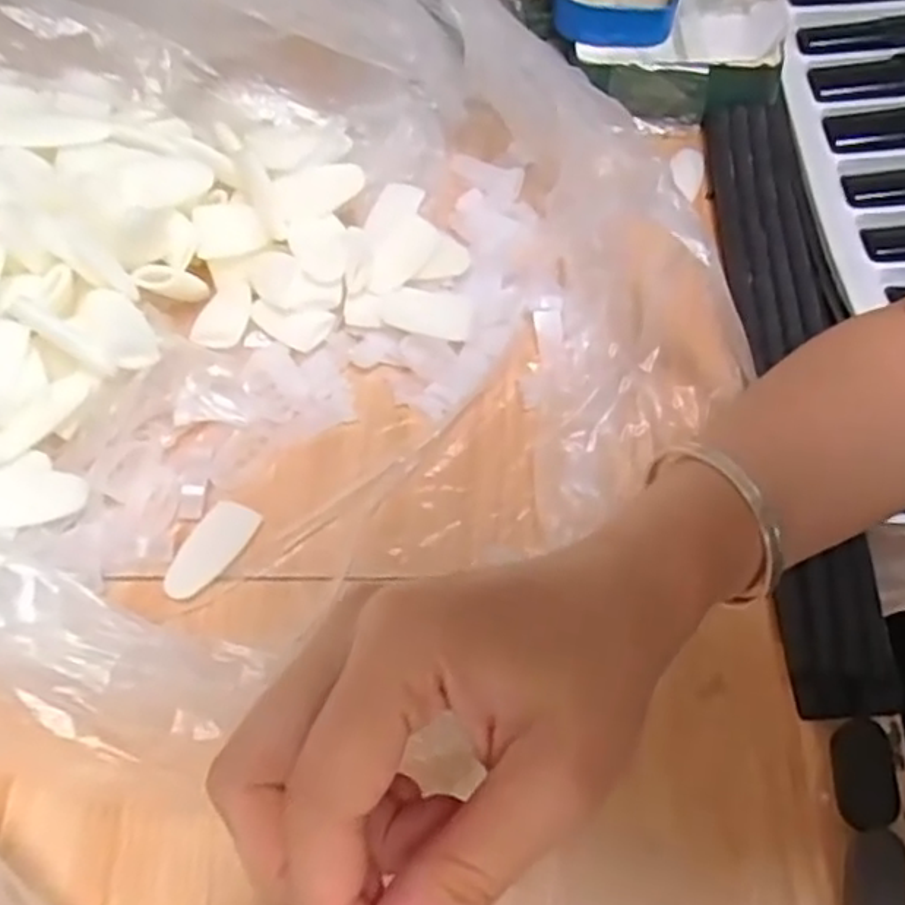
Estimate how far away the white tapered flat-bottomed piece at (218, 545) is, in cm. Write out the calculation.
Opposite edges: (247, 507), (168, 597)
Physical span ≈ 5.0 cm
Span in the image = sqrt((247 - 168)^2 + (597 - 507)^2) = 120 px
Focal length ≈ 850 px
Depth = focal length * physical span / span in the image = 850 * 5.0 / 120 = 35.4 cm
